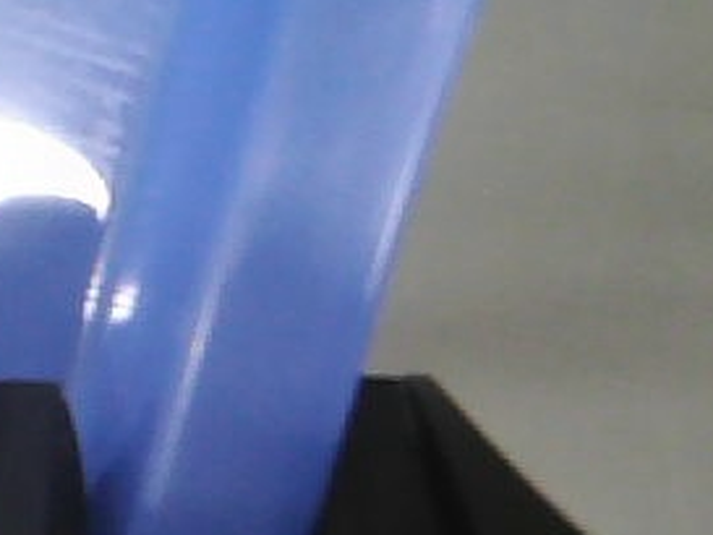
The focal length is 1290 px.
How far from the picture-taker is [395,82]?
0.097m

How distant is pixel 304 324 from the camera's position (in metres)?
0.098

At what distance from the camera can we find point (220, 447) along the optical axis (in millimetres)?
96

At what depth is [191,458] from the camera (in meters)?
0.097

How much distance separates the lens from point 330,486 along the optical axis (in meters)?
0.097

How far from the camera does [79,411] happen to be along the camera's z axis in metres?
0.122

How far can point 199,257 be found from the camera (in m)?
0.103

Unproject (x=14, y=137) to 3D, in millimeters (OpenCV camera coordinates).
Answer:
(-40, -15, 148)

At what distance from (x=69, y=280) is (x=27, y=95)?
0.023 m

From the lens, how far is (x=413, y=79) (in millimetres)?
97

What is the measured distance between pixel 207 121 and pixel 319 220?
0.034 m

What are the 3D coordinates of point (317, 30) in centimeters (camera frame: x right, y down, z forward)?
(-0.3, -1.8, 9.5)

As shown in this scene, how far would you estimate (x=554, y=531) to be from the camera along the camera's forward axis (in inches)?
3.54

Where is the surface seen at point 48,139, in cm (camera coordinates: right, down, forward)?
(-3.6, -1.5, 14.9)
